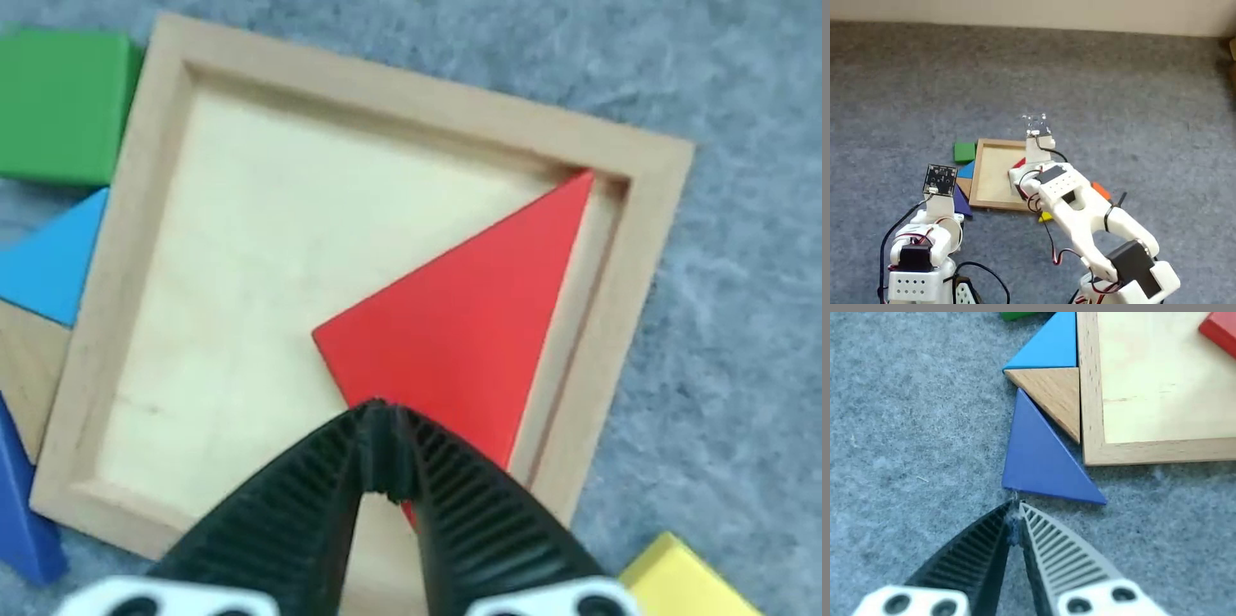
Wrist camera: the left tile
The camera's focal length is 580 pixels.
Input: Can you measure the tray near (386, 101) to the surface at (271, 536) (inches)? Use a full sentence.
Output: Going straight from the tray near (386, 101) to the surface at (271, 536) covers 3.4 in.
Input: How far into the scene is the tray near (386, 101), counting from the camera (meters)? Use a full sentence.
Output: The depth of the tray near (386, 101) is 0.122 m.
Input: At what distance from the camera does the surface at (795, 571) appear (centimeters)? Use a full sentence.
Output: Along the camera's viewing axis, the surface at (795, 571) is 11.8 cm out.
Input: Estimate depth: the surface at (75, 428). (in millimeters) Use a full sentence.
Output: In this image, the depth of the surface at (75, 428) is roughly 134 mm.
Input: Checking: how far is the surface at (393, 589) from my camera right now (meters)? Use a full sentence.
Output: From the lens, the surface at (393, 589) is about 0.129 m away.
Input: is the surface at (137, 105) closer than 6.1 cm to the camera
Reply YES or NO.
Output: NO.
